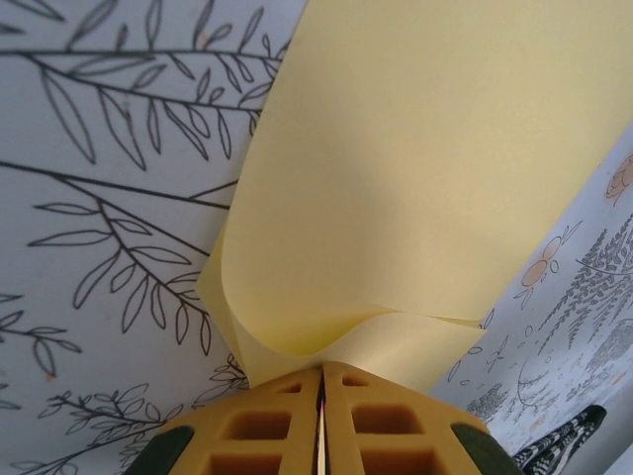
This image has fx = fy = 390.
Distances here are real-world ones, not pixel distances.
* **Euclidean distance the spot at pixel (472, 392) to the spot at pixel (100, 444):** 0.144 meters
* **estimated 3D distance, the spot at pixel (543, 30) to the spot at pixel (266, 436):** 0.095 meters
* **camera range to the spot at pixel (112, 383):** 0.063 meters
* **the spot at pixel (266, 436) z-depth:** 0.073 meters
